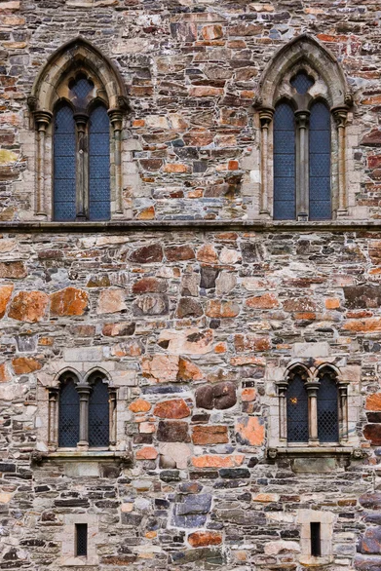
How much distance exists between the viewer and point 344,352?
11560 mm

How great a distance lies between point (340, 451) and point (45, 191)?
4.59m

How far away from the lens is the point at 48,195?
39.6 ft

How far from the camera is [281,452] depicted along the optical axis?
1129 centimetres

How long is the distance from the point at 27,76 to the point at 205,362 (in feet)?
13.3

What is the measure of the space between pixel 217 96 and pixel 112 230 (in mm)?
2051

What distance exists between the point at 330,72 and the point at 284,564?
5.75m

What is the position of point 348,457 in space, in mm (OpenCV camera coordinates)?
(1764, 1922, 11308)

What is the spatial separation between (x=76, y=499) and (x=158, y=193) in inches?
143

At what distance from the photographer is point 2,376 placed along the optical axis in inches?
456

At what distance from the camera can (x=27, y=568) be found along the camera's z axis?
11.2 metres

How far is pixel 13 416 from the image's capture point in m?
11.5

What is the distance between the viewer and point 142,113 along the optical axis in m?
12.1

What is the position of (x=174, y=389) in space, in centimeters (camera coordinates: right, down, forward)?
(-18, 118, 1151)

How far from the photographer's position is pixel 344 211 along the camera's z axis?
11852 millimetres

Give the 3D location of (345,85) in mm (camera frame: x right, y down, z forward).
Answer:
(1839, -2377, 12019)

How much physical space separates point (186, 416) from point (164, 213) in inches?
93.6

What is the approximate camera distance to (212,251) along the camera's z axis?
11.8 metres
